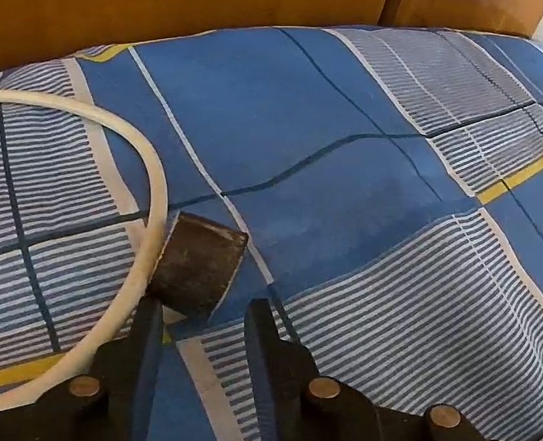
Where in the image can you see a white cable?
(87, 114)

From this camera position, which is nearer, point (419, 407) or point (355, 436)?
point (355, 436)

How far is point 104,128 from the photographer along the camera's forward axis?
0.16m

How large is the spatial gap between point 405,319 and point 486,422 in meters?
0.06

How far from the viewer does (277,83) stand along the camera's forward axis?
0.652 feet

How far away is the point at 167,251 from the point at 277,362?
0.156ft

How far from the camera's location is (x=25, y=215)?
12.4 cm

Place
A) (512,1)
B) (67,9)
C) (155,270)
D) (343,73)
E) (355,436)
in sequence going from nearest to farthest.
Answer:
(355,436) → (155,270) → (67,9) → (343,73) → (512,1)

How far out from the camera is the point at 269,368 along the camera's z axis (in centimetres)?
8.8

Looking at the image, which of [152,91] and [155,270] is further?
[152,91]

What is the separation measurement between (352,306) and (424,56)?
0.712 feet

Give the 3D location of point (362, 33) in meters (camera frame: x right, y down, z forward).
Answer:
(0.069, -0.131, 0.262)

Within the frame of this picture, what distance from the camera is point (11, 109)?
0.483 feet

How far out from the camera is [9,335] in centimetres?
10.3

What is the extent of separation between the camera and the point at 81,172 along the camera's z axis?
145 millimetres

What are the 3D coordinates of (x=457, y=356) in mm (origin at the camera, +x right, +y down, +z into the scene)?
(76, 54, 143)

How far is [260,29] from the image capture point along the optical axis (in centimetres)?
22.4

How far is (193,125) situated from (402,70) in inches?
6.13
